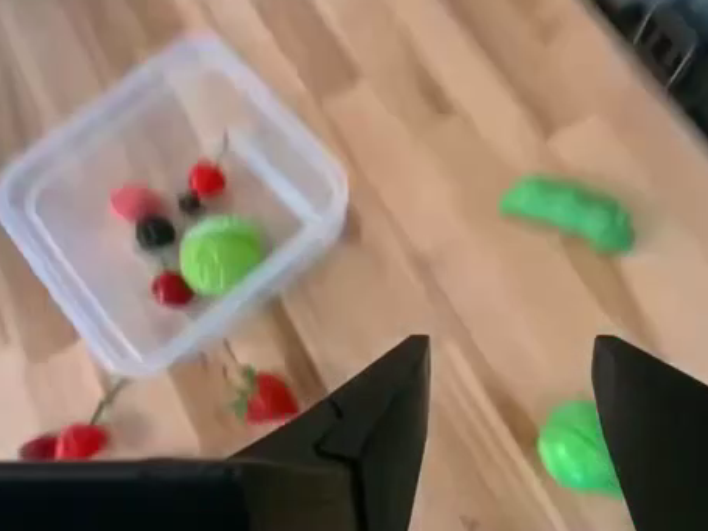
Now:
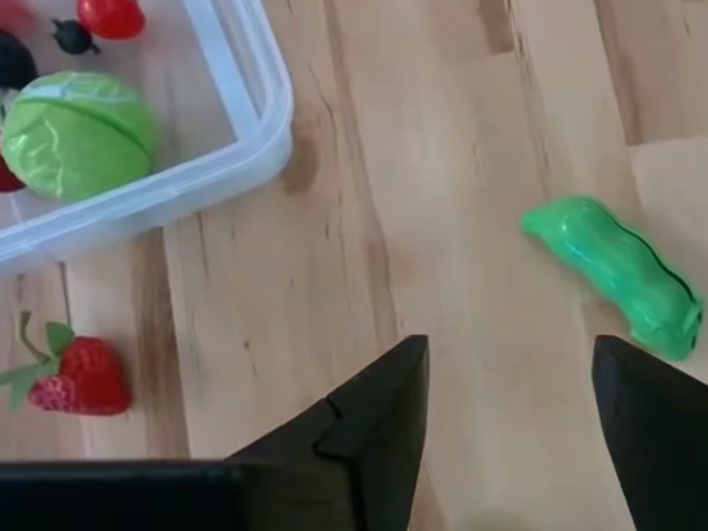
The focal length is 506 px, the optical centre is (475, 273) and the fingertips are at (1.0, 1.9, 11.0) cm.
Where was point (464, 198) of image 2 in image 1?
[458, 207]
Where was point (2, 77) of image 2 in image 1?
[159, 240]
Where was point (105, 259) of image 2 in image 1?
[250, 326]
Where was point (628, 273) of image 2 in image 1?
[573, 206]
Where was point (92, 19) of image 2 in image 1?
[197, 188]
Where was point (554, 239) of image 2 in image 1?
[523, 206]
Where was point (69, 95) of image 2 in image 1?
[212, 229]
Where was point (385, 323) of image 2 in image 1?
[439, 303]
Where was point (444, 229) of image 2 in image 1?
[453, 230]
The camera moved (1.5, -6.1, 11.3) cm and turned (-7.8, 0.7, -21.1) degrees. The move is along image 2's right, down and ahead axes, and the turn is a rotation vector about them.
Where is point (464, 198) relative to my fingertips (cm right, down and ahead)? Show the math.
Same point in image 1: (458, 207)
Lens distortion: small
With the camera's turn undone = (458, 207) rotated by (7.8, -0.7, 21.1) degrees = (490, 134)
Disparity in y = 134 - 198 = -64 px
Pixels from centre = 134 - 273 = -139 px
Depth = (focal length * move down - pixels from centre * move ahead) / disparity = (506 * (-6.1) - (-139) * 11.3) / (-64) = (-3086.6 - (-1570.7)) / (-64) = -1515.9 / (-64) = 23.7 cm
Right of the camera = (x - centre x) * depth / focal length = (464 - 475) * 23.7 / 506 = -0.5 cm
Down from the camera = (y - centre y) * depth / focal length = (198 - 273) * 23.7 / 506 = -3.5 cm
From the fingertips = (right, down, depth) - fingertips = (-0.5, -3.5, 23.7) - (1.0, 1.9, 11.0) = (-1.5, -5.4, 12.7) cm
Between the fingers? no
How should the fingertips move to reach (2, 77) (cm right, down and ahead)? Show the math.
Same point in image 1: (159, 240)
Lens distortion: small
With the camera's turn undone = (159, 240) rotated by (7.8, -0.7, 21.1) degrees = (187, 52)
Disparity in x = 187 - 2 = 185 px
Pixels from centre = 187 - 475 = -288 px
Depth = (focal length * move right - pixels from centre * move ahead) / disparity = (506 * 1.5 - (-288) * 11.3) / 185 = (759 - (-3254.4)) / 185 = 4013.4 / 185 = 21.7 cm
Right of the camera ≈ -20.5 cm
Down from the camera ≈ -8.5 cm
From the fingertips = (right, down, depth) - fingertips = (-20.5, -8.5, 21.7) - (1.0, 1.9, 11.0) = (-21.5, -10.4, 10.7) cm
Between the fingers? no
